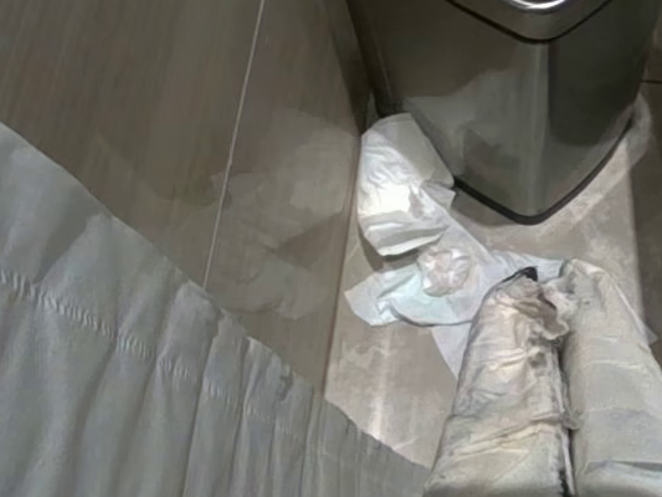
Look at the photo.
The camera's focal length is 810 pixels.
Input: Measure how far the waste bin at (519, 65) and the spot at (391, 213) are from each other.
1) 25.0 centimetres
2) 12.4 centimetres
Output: 1) 25.0 centimetres
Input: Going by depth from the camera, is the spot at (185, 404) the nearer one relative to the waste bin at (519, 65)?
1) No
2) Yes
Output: 2) Yes
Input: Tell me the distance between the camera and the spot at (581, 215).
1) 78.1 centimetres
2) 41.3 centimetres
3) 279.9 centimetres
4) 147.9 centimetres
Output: 1) 78.1 centimetres
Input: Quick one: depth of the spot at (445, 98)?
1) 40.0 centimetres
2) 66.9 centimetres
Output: 2) 66.9 centimetres
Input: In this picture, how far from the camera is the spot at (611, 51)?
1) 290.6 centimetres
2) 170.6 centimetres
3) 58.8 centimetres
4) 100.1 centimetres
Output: 3) 58.8 centimetres
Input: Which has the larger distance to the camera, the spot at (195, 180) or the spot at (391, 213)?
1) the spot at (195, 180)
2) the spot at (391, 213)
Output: 2) the spot at (391, 213)
